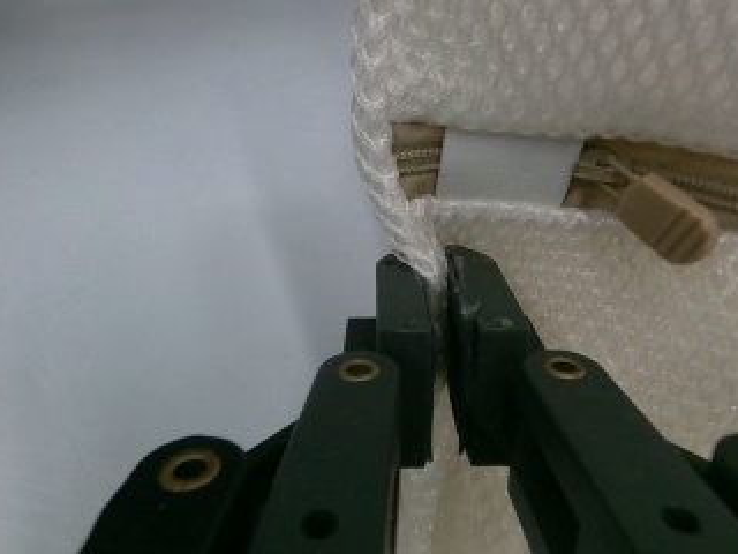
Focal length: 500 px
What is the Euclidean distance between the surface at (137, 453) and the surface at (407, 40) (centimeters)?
Roughly 12.2 cm.
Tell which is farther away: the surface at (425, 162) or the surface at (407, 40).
I think the surface at (425, 162).
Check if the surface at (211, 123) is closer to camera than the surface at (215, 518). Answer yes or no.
No
